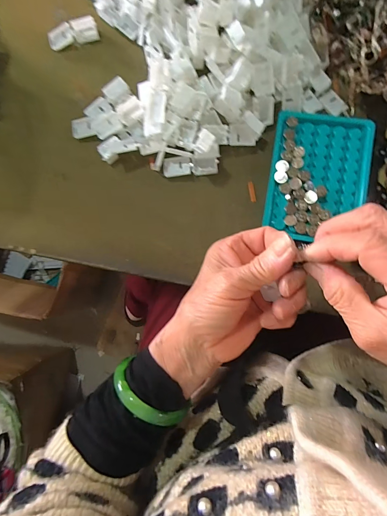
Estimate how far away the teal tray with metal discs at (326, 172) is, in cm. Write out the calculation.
Edge pixels: (327, 115), (310, 242)
True size ≈ 13.0 cm
Size in pixels = √((327 − 310)² + (242 − 115)²) = 128 px
Focal length ≈ 290 px
Distance = focal length × true size / size in pixels = 290 × 13.0 / 128 = 29.5 cm
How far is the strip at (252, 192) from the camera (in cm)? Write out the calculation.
Edge pixels: (249, 181), (254, 202)
True size ≈ 2.3 cm
Size in pixels = √((254 − 249)² + (202 − 181)²) = 22 px
Distance = focal length × true size / size in pixels = 290 × 2.3 / 22 = 30.3 cm
